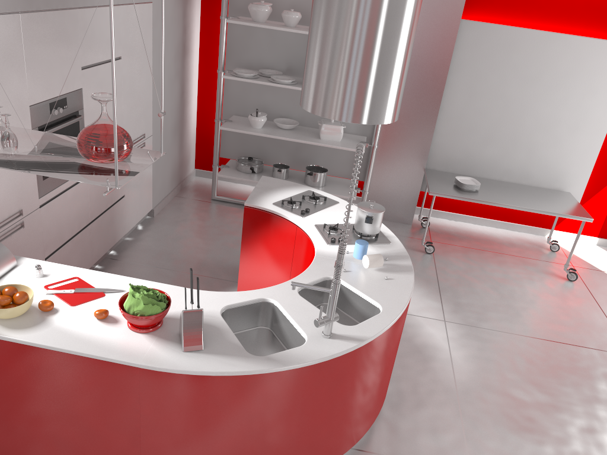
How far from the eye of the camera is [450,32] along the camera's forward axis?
510 centimetres

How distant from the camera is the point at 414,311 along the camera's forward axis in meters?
4.40

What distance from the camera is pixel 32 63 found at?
10.00 ft

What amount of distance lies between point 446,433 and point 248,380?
160 centimetres

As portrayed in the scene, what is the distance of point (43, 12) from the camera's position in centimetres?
306

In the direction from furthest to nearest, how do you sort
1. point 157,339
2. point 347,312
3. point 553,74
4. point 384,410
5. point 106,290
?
point 553,74
point 384,410
point 347,312
point 106,290
point 157,339

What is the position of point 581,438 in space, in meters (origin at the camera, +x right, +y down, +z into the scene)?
(1.76, 1.34, 3.33)

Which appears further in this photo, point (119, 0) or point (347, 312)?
point (119, 0)

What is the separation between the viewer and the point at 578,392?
373 centimetres

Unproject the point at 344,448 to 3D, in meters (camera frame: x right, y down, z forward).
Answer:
(0.22, 1.20, 2.85)

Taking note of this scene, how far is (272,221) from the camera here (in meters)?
3.77

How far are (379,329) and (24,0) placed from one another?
260cm

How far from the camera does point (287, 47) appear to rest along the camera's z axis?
17.8 ft

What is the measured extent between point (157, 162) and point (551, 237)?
178 inches

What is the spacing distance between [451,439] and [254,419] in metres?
1.45

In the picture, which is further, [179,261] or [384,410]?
[179,261]

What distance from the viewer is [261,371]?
2243 mm

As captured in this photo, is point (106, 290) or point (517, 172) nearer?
point (106, 290)

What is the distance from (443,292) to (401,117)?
1922 mm

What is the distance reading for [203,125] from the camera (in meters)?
6.24

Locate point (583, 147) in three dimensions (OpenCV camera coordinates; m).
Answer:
(2.89, -0.82, 5.43)

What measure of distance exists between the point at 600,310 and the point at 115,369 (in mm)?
4356

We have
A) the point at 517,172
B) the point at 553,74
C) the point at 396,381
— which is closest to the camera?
the point at 396,381
